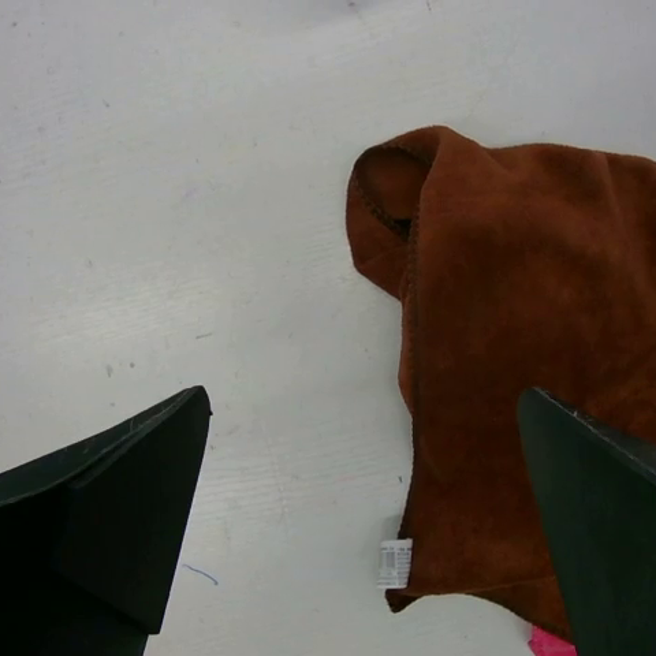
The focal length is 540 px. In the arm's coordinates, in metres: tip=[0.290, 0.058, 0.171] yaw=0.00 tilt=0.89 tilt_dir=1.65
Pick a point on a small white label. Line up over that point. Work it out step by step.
Small white label: pixel (394, 550)
Spot straight below the gripper: (394, 369)
Error right in the image ~ 0.001 m
Error up in the image ~ -0.096 m
Image right, in the arm's axes = (cos(yaw), sin(yaw)) = (cos(0.00), sin(0.00)) = (1.000, 0.000)
Image up, in the arm's axes = (-sin(yaw), cos(yaw)) = (0.000, 1.000)
Move = error right * image right + error up * image up = 0.001 * (1.000, 0.000) + (-0.096) * (0.000, 1.000) = (0.001, -0.096) m
Target = tip + move = (0.290, 0.058) + (0.001, -0.096) = (0.291, -0.038) m
Length of the move = sqrt(0.001**2 + (-0.096)**2) = 0.096 m
Lined up before moving (within 0.02 m)? 0.096 >= 0.02, so no
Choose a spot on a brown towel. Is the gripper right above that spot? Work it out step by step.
Brown towel: pixel (562, 269)
Spot straight below the gripper: (394, 369)
Error right in the image ~ 0.081 m
Error up in the image ~ 0.050 m
Image right, in the arm's axes = (cos(yaw), sin(yaw)) = (cos(0.00), sin(0.00)) = (1.000, 0.000)
Image up, in the arm's axes = (-sin(yaw), cos(yaw)) = (0.000, 1.000)
Move = error right * image right + error up * image up = 0.081 * (1.000, 0.000) + 0.050 * (0.000, 1.000) = (0.081, 0.050) m
Target = tip + move = (0.290, 0.058) + (0.081, 0.050) = (0.371, 0.108) m
Length of the move = sqrt(0.081**2 + 0.050**2) = 0.095 m
Lined up (within 0.02 m)? 0.095 >= 0.02, so no
